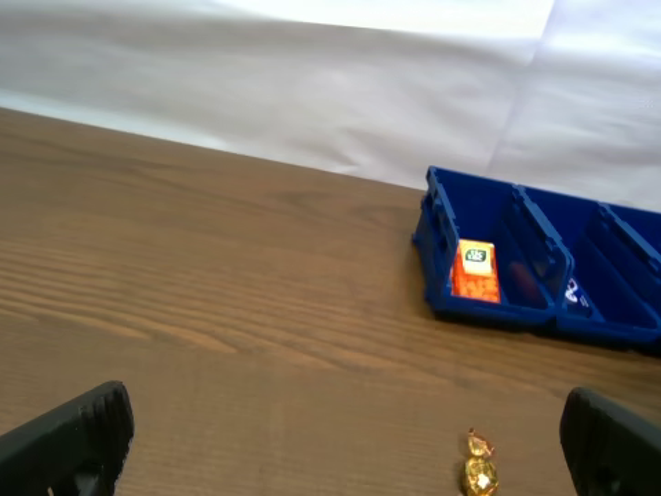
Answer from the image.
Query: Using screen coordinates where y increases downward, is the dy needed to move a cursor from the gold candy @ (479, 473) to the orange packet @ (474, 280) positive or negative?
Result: Negative
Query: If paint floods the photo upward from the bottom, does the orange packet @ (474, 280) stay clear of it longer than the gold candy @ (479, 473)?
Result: Yes
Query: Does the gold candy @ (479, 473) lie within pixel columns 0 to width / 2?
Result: No
